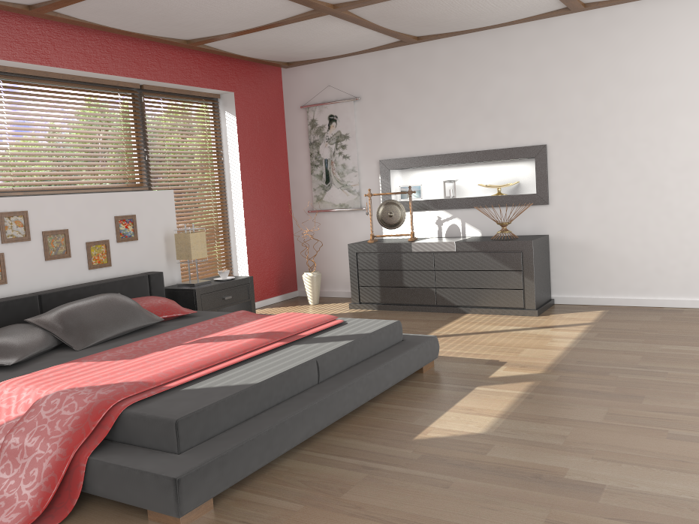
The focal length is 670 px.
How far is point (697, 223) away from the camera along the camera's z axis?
519cm

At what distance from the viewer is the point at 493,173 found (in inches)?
244

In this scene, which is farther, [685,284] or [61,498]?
[685,284]

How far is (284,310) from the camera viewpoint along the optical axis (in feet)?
20.8

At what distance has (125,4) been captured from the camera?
4127 mm

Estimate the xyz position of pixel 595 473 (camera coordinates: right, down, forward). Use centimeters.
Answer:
(90, 77, 247)

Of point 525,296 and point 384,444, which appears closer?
point 384,444

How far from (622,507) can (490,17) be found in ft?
12.8

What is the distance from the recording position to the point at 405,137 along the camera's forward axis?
633cm

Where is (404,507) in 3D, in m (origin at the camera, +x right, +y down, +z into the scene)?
(0.19, 0.84, 2.29)

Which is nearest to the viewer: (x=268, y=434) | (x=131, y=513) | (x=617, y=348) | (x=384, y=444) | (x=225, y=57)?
(x=131, y=513)

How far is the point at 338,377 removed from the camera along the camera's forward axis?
128 inches

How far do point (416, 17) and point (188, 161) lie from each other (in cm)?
241

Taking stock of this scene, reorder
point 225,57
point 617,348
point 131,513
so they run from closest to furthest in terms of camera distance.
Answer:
point 131,513 → point 617,348 → point 225,57

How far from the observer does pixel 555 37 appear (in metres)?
5.53

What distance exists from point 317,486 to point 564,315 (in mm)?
3356

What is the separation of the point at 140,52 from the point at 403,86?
239cm

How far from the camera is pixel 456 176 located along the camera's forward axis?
6382mm

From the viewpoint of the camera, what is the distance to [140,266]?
519cm

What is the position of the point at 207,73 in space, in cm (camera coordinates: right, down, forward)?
(-129, -170, 599)

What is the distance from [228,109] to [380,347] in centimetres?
353

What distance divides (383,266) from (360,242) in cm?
36

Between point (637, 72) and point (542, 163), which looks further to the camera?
point (542, 163)
